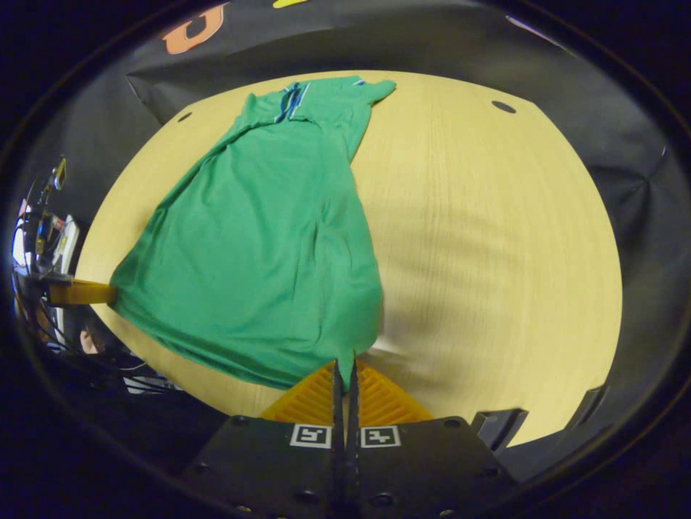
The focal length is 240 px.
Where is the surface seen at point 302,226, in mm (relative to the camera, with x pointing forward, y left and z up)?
(211, 40, 35)

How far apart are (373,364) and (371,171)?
8.47 inches

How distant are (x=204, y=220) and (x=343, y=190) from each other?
16.0 cm

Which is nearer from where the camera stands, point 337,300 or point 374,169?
point 337,300

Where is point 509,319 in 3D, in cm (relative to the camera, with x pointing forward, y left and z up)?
(15.7, -14.2, -5.8)

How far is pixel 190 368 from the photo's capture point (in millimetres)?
180

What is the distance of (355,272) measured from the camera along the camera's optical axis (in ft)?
0.612

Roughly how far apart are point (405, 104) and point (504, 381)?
446mm

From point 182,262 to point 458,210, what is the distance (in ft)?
0.971

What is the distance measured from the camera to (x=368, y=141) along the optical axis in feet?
0.845

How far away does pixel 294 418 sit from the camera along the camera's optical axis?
7.6 cm

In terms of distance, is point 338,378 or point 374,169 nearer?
point 338,378

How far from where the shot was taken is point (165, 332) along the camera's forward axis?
185 mm

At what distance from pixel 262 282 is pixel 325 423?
0.482 feet

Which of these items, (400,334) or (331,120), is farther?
(331,120)

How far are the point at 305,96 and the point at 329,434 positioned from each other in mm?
485

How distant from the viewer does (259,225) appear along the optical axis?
0.214 m

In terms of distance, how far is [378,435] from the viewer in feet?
0.191

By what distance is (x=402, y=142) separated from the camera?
0.251 m

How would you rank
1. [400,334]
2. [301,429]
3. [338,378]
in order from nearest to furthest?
[301,429] → [338,378] → [400,334]

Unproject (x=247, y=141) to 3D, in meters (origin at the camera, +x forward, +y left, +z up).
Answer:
(0.286, 0.149, 0.204)

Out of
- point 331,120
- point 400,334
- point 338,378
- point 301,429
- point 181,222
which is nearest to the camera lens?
point 301,429

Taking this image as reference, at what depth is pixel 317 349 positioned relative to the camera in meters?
0.166
